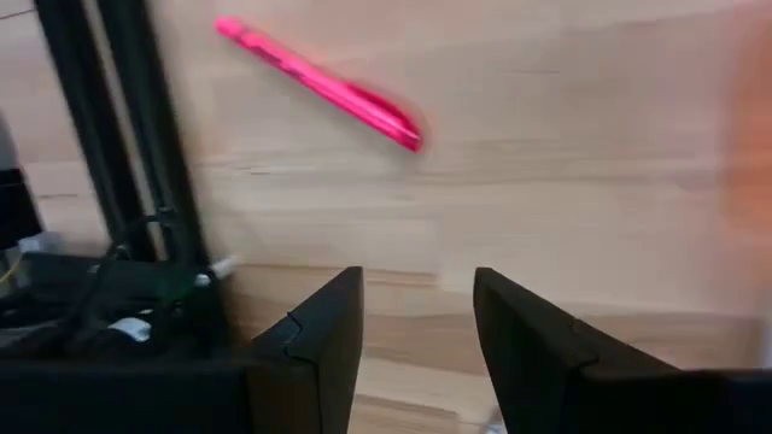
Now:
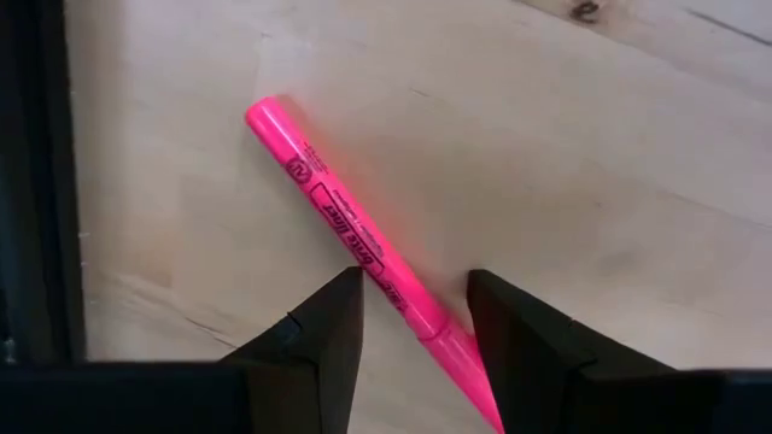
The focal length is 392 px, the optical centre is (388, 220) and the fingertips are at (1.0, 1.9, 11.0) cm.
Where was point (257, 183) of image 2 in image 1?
[234, 63]
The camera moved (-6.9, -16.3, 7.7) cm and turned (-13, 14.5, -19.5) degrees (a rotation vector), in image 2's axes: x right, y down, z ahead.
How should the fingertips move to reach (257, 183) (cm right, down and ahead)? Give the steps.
In image 1: (234, 63)
Lens distortion: small
Corrected for the turn = (234, 63) rotated by (13, -14.5, 19.5) degrees = (171, -163)
Shift in y = -163 - 183 = -346 px
Pixels from centre = -163 - 220 = -383 px
Depth = (focal length * move down - pixels from centre * move ahead) / shift = (392 * (-16.3) - (-383) * 7.7) / (-346) = (-6389.6 - (-2949.1)) / (-346) = -3440.5 / (-346) = 9.9 cm
Right of the camera = (x - centre x) * depth / focal length = (257 - 388) * 9.9 / 392 = -3.3 cm
Down from the camera = (y - centre y) * depth / focal length = (183 - 220) * 9.9 / 392 = -0.9 cm
Offset = (right, down, depth) - fingertips = (-3.3, -0.9, 9.9) - (1.0, 1.9, 11.0) = (-4.3, -2.8, -1.1) cm
Between the fingers? no
